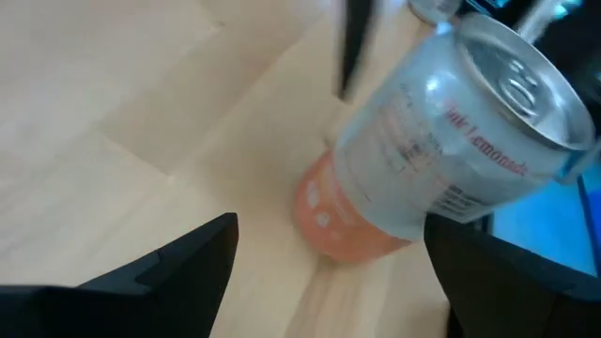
Measured from the camera, the can at x=423, y=141 is 9.9 centimeters away.
From the lens, the surface at x=332, y=98 is about 24.7 centimeters away.
The distance from the camera to the surface at x=46, y=27 comes out to 17.6 centimeters.
Between the surface at x=36, y=218 and the surface at x=82, y=113, the object deeper in the scene is the surface at x=82, y=113.
